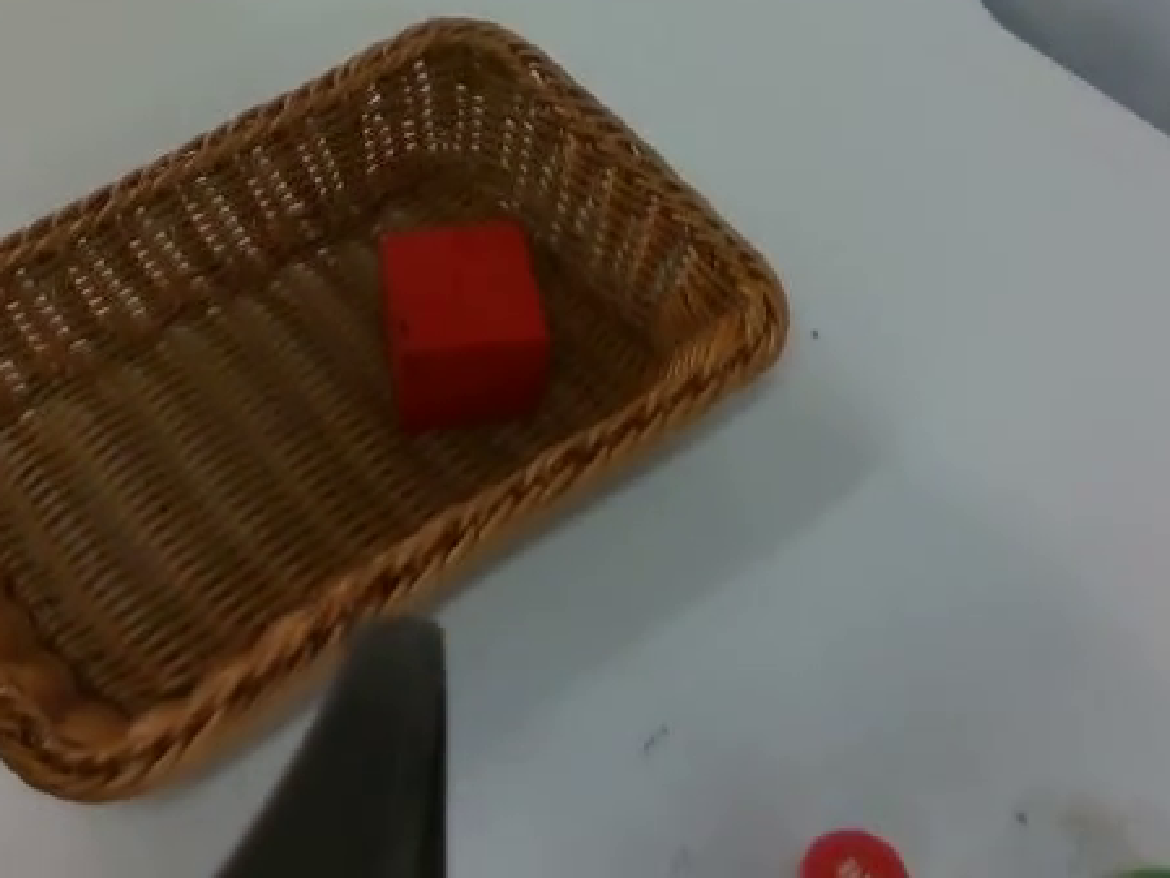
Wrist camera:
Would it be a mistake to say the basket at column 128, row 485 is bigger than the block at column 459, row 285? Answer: no
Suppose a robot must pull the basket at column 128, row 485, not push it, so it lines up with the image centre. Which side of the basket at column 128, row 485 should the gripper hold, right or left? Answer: right
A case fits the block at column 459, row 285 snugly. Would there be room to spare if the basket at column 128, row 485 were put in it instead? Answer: no
